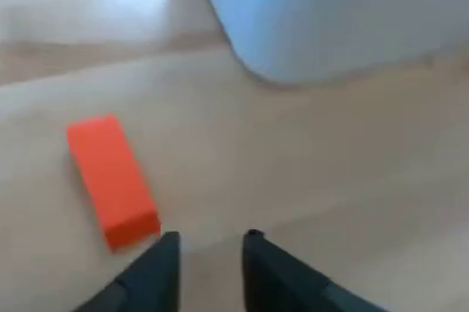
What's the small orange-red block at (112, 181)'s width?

Roughly 21 millimeters

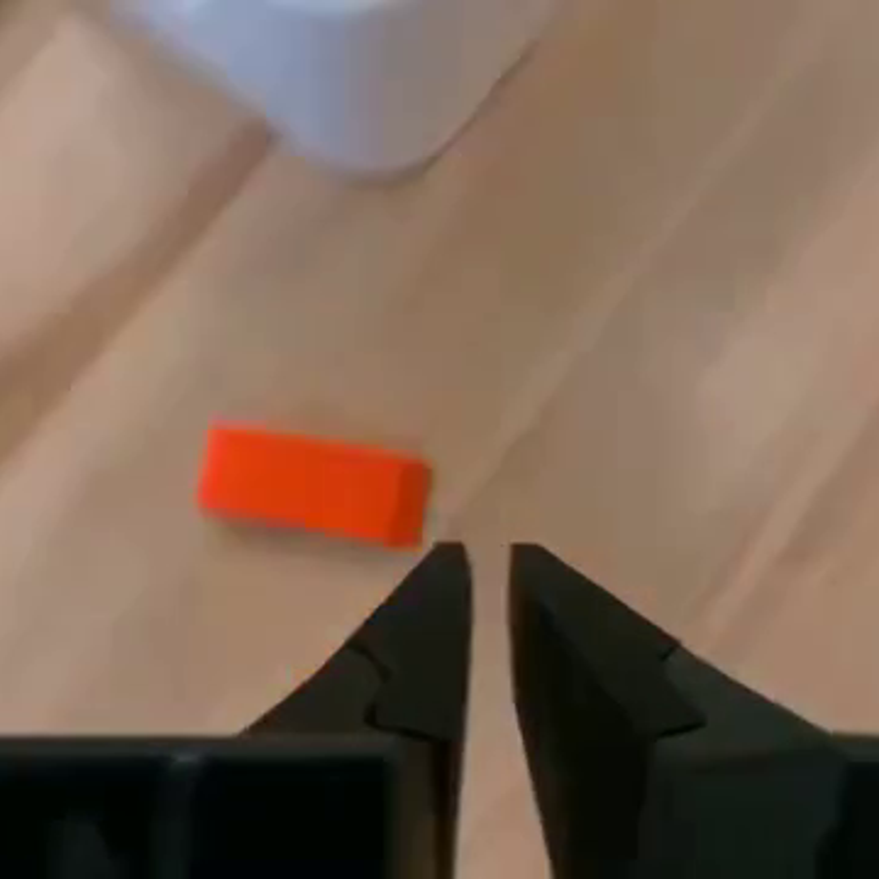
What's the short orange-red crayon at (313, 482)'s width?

Roughly 22 millimeters

